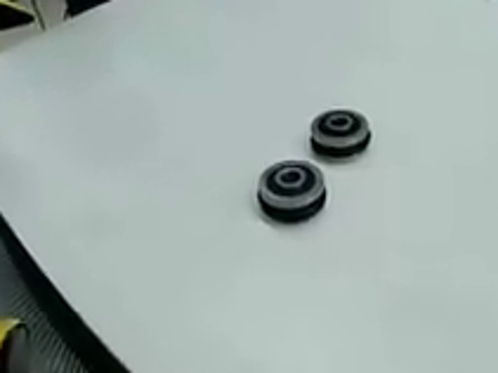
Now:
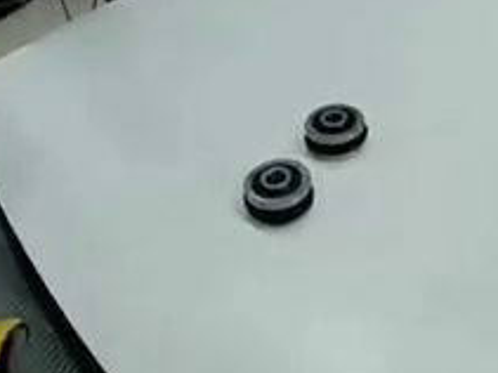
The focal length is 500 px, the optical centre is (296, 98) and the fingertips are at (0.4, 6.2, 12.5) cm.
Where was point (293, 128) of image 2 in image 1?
[297, 133]
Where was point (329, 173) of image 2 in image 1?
[337, 175]
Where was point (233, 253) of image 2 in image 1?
[247, 252]
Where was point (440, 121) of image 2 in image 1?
[436, 128]
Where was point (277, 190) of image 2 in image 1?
[292, 189]
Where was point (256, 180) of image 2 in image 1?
[270, 179]
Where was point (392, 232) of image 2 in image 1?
[403, 229]
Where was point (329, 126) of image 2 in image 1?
[334, 129]
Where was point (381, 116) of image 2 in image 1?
[380, 123]
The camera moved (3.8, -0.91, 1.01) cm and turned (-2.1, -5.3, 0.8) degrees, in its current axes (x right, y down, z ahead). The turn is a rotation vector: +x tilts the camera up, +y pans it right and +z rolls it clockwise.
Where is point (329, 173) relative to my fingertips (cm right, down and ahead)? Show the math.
Match in image 1: (337, 175)
Lens distortion: small
Without the rotation = (337, 175) rotated by (2.1, 5.3, -0.8) degrees = (385, 156)
Shift in x = 385 - 329 = 56 px
Pixels from centre = 385 - 296 = 89 px
Depth = (focal length × move right - pixels from centre × move ahead) / shift = (500 × 3.8 - 89 × 1.01) / 56 = (1900 - 89.89) / 56 = 1810.11 / 56 = 32.3 cm
Right of the camera = (x - centre x) × depth / focal length = (329 - 296) × 32.3 / 500 = 2.1 cm
Down from the camera = (y - centre y) × depth / focal length = (173 - 98) × 32.3 / 500 = 4.8 cm
From the fingertips = (right, down, depth) - fingertips = (2.1, 4.8, 32.3) - (0.4, 6.2, 12.5) = (1.7, -1.4, 19.8) cm
Between the fingers? no
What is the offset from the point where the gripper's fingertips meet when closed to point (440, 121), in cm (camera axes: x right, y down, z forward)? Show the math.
Match in image 1: (436, 128)
Lens distortion: small
Without the rotation = (436, 128) rotated by (2.1, 5.3, -0.8) degrees = (487, 108)
Shift in x = 487 - 440 = 47 px
Pixels from centre = 487 - 296 = 191 px
Depth = (focal length × move right - pixels from centre × move ahead) / shift = (500 × 3.8 - 191 × 1.01) / 47 = (1900 - 192.91) / 47 = 1707.09 / 47 = 36.3 cm
Right of the camera ≈ 10.7 cm
Down from the camera ≈ 1.8 cm
From the fingertips = (right, down, depth) - fingertips = (10.7, 1.8, 36.3) - (0.4, 6.2, 12.5) = (10.3, -4.4, 23.8) cm
Between the fingers? no
